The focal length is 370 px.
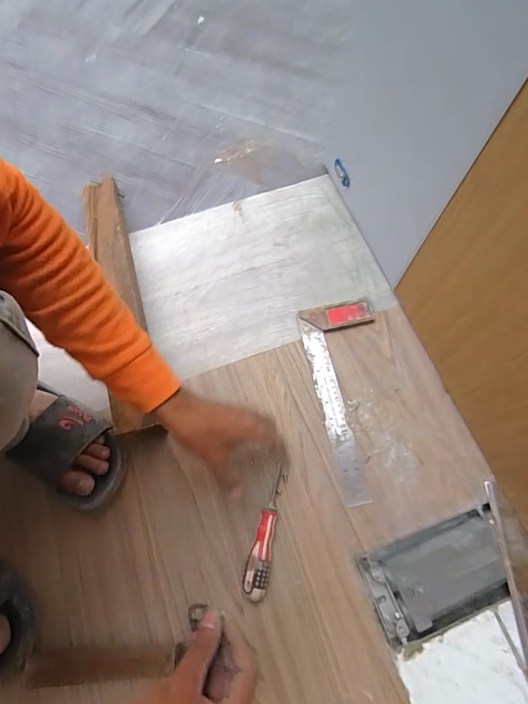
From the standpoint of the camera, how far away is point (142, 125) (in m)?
0.776

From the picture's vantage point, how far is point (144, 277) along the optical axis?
64.9cm

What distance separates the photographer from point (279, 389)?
57.9cm

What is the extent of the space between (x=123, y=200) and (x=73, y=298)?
452 millimetres

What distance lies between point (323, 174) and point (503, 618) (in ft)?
2.437

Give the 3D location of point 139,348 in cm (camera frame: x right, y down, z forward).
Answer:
(-12.1, -0.3, 36.2)

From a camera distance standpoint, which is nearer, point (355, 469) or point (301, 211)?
point (355, 469)

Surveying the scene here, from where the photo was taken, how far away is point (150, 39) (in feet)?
2.750

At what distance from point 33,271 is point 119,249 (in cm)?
30.4

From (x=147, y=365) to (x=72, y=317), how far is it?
7.8 cm

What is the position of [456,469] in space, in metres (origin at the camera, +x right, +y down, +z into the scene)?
(0.273, 0.166, 0.530)

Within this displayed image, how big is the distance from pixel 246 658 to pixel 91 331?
0.317 meters

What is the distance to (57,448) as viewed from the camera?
0.487m

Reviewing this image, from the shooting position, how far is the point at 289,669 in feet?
1.469

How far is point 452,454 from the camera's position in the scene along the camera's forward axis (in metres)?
0.536

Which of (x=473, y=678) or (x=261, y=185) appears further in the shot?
(x=261, y=185)

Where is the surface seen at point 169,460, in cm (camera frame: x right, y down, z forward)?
(-13.4, 15.3, 53.0)

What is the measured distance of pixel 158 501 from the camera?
0.518m

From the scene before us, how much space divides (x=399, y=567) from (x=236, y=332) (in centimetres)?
40.4

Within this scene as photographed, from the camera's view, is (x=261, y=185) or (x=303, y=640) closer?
(x=303, y=640)

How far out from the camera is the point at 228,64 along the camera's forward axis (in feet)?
2.743
